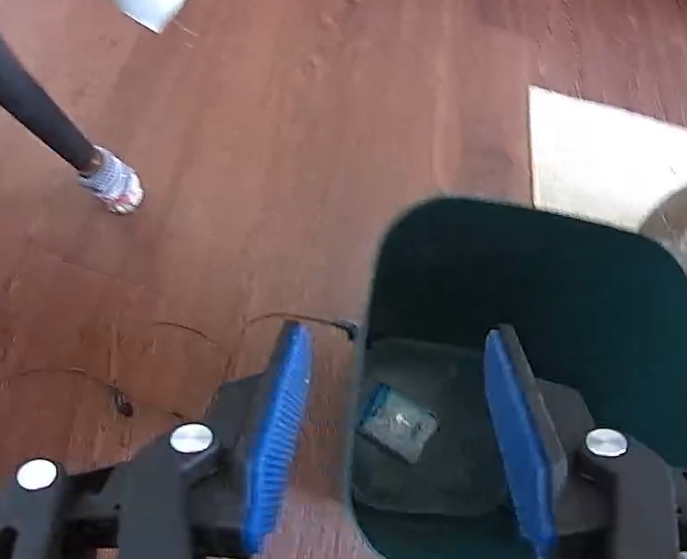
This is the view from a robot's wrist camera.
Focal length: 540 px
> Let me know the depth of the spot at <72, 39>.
68.2 cm
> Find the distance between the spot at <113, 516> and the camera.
7.0 cm
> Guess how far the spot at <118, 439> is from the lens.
51.6 cm
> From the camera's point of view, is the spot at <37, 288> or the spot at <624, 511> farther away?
The spot at <37, 288>
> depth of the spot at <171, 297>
57.3 cm
